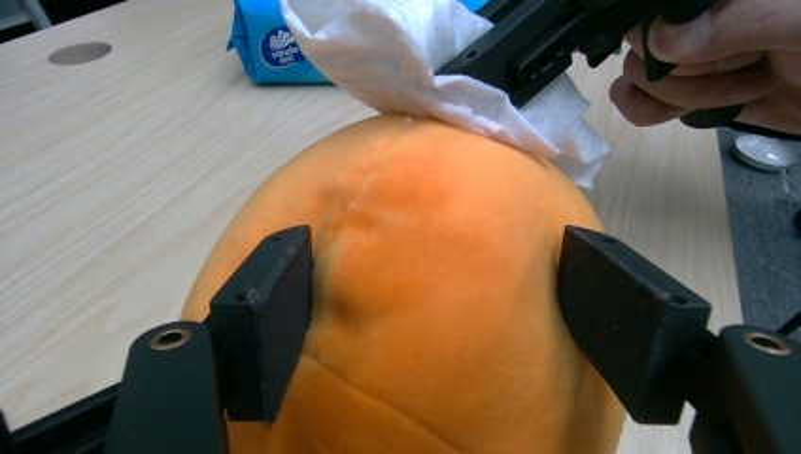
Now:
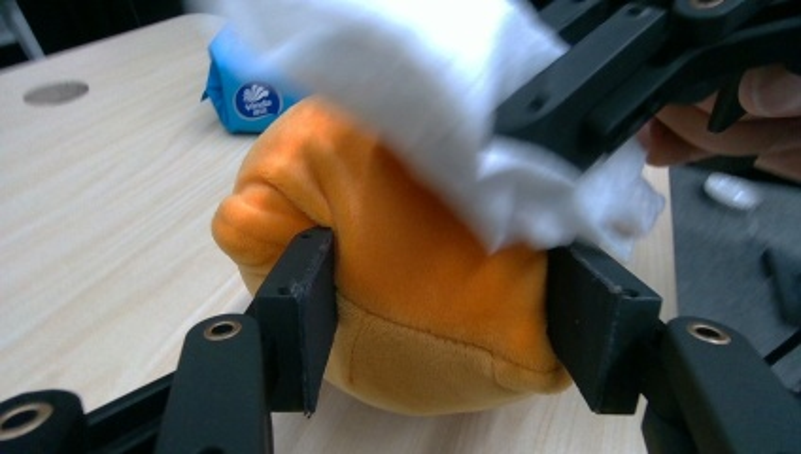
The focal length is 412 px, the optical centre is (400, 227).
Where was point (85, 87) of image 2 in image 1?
[108, 48]
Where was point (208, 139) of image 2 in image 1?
[235, 91]
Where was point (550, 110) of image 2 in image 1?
on the gripper
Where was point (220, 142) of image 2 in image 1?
[247, 94]
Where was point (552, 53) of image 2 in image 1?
moved
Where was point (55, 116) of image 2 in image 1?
[81, 75]
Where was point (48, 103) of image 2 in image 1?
[72, 64]
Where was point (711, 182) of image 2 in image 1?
[740, 144]
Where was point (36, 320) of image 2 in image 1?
[85, 263]
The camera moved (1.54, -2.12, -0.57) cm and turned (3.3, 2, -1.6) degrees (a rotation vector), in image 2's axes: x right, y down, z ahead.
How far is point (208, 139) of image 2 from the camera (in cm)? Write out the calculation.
In image 1: (235, 91)
Lens distortion: small
Corrected for the turn = (235, 91) rotated by (-3.3, -2, 1.6) degrees = (225, 110)
Shift in y = 110 - 139 = -29 px
Pixels from centre = 110 - 227 = -117 px
Depth = (focal length * move down - pixels from centre * move ahead) / shift = (412 * (-2.12) - (-117) * (-0.57)) / (-29) = (-873.44 - 66.69) / (-29) = -940.13 / (-29) = 32.4 cm
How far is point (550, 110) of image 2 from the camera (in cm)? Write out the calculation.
In image 1: it moves with the camera, so can't triangulate
Estimated depth: about 6.6 cm
